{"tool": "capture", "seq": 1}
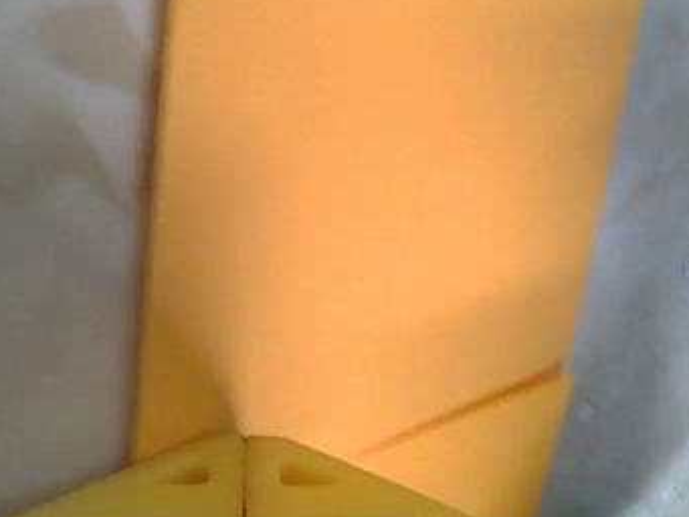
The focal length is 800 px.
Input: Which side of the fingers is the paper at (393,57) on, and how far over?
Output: Right: 18 millimeters
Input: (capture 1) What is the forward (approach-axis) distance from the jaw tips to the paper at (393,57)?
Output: 24 millimeters
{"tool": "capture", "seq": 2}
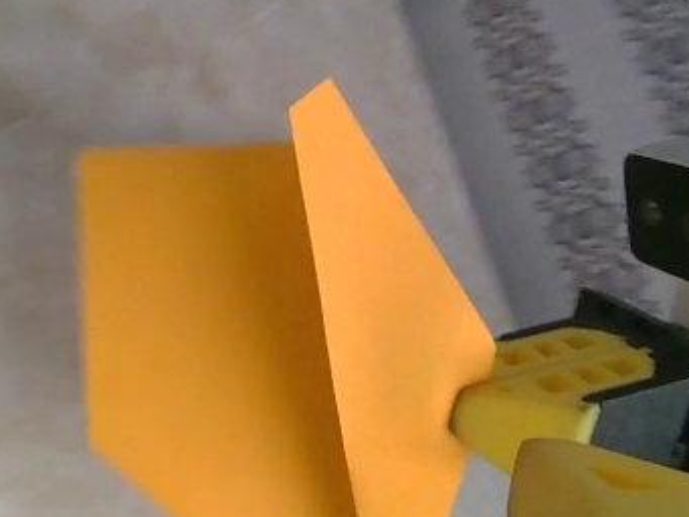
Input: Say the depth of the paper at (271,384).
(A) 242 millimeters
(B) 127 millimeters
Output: (A)
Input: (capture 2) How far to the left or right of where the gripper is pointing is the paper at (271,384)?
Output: Right: 9 millimeters
